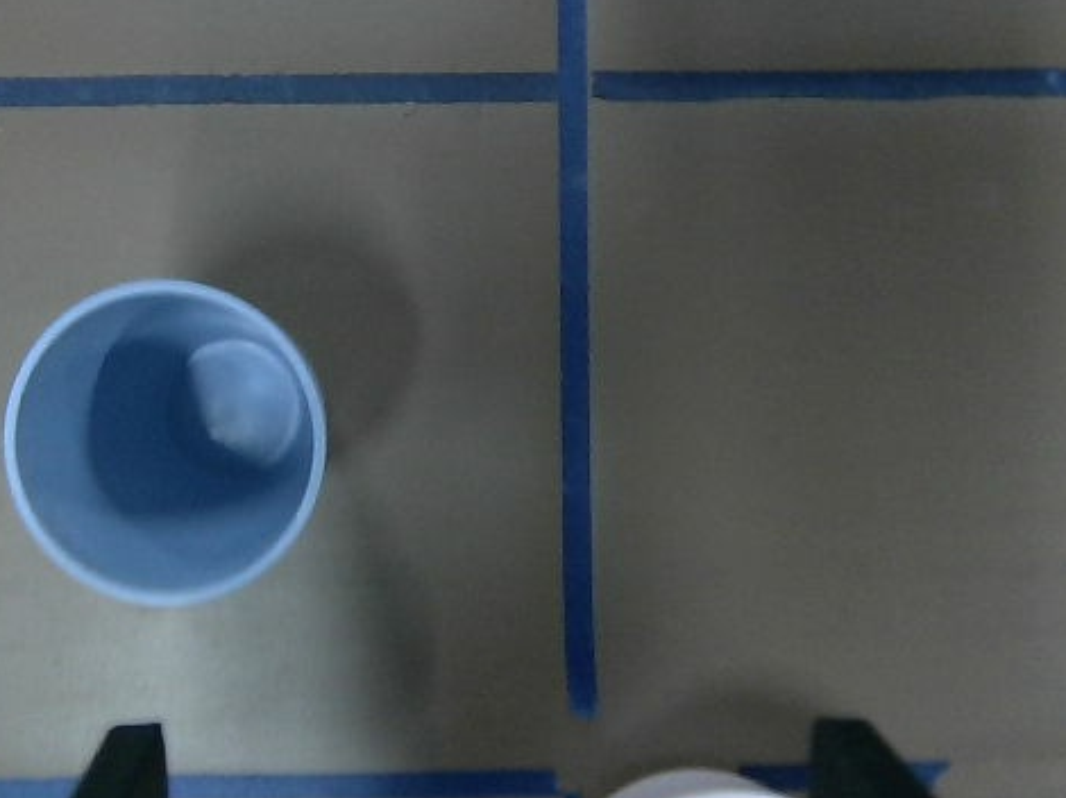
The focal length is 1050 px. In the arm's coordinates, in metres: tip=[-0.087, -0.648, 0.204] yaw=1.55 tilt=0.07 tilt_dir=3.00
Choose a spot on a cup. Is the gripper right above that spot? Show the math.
Cup: pixel (166, 411)
Where the gripper would land: (443, 499)
Error right in the picture ≈ -0.095 m
Error up in the picture ≈ 0.031 m
Picture right, in the arm's axes = (cos(yaw), sin(yaw)) = (cos(1.55), sin(1.55)) = (0.021, 1.000)
Picture up, in the arm's axes = (-sin(yaw), cos(yaw)) = (-1.000, 0.021)
Move = error right * picture right + error up * picture up = -0.095 * (0.021, 1.000) + 0.031 * (-1.000, 0.021) = (-0.033, -0.094) m
Goal = tip + move = (-0.087, -0.648) + (-0.033, -0.094) = (-0.120, -0.742) m
Length of the move = sqrt((-0.033)^2 + (-0.094)^2) = 0.100 m
Lined up (within 0.02 m)? 0.100 >= 0.02, so no
